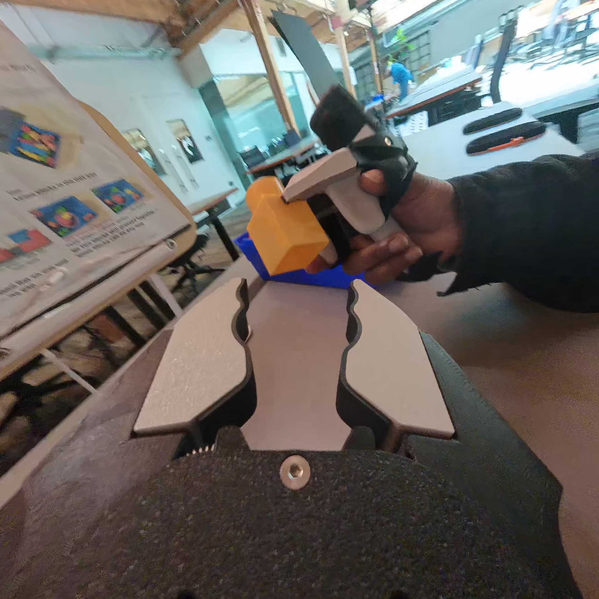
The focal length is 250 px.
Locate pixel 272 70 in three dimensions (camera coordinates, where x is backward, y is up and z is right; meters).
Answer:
(-4.389, 3.996, -0.477)

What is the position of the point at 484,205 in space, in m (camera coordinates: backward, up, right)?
(-0.228, 0.085, 0.168)

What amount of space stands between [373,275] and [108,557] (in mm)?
219

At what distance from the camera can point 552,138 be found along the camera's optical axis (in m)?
0.622

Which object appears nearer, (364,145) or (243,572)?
(243,572)

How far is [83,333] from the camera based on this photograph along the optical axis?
2877 mm

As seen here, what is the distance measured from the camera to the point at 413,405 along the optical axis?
0.217 ft

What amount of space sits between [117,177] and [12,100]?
11.1 centimetres

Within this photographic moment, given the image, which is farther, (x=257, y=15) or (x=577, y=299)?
(x=257, y=15)

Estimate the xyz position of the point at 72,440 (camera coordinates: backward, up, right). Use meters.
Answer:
(-0.057, -0.032, -0.051)

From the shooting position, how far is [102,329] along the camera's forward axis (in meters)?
2.258

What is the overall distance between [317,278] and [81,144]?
1.165ft

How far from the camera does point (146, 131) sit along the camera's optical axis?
4.508m

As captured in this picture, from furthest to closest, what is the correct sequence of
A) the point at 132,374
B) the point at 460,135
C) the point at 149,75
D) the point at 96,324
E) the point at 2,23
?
1. the point at 149,75
2. the point at 96,324
3. the point at 460,135
4. the point at 2,23
5. the point at 132,374

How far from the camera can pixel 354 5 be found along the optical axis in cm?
221.3

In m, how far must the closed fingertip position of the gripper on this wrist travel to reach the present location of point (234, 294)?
0.044

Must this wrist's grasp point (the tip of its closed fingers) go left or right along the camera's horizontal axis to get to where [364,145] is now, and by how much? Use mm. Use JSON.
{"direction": "right", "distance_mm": 44}

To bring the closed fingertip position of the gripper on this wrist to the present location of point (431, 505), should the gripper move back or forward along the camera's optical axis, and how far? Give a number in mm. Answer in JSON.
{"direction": "back", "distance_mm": 98}

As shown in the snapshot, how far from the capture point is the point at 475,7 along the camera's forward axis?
4262 millimetres

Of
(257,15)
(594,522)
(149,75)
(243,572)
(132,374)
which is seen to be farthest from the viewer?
(149,75)

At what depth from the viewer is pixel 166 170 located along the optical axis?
4.814 m

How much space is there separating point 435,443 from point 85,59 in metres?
6.003

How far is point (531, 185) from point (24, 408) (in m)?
2.519

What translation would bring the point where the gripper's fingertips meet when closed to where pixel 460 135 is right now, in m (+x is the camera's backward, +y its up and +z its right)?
(-0.840, 0.633, 0.632)

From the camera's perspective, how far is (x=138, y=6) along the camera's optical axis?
371.4cm

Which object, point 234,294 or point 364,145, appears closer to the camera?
point 234,294

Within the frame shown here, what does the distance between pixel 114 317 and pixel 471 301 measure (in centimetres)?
199.5
